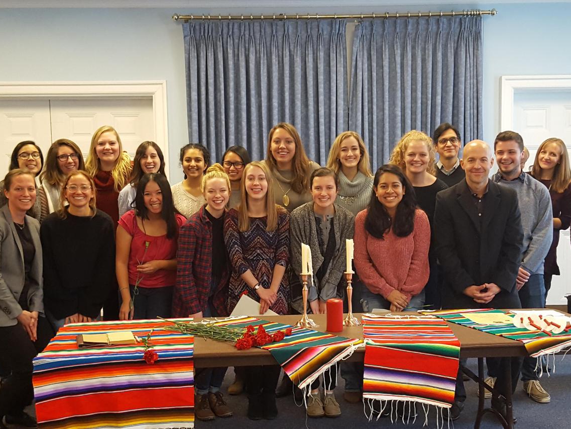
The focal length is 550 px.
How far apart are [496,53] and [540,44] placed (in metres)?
0.41

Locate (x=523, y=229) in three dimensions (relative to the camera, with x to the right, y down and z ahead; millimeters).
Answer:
(1374, 84, 3186)

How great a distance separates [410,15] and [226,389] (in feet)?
11.6

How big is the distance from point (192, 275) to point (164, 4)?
2.95 meters

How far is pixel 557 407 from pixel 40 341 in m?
2.85

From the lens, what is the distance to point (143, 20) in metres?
4.87

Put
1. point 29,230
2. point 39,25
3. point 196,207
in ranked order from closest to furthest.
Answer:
point 29,230
point 196,207
point 39,25

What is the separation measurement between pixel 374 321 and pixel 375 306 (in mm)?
474

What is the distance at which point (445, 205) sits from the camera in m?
2.97

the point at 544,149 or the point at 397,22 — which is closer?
the point at 544,149

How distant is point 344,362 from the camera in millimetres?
3160

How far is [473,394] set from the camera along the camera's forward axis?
130 inches

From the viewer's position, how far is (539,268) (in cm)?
316

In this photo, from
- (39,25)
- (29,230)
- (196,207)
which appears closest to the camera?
(29,230)

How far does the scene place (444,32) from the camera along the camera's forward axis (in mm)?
4973

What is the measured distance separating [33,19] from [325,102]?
2650mm

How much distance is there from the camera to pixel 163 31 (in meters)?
4.89

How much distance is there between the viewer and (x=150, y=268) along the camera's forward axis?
2945 mm

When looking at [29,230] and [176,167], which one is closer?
[29,230]

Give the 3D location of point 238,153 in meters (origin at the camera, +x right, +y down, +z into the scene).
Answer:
(-0.29, -0.38, 3.47)

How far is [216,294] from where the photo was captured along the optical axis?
303cm

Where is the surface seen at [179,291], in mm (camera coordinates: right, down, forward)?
(-556, 401, 2883)
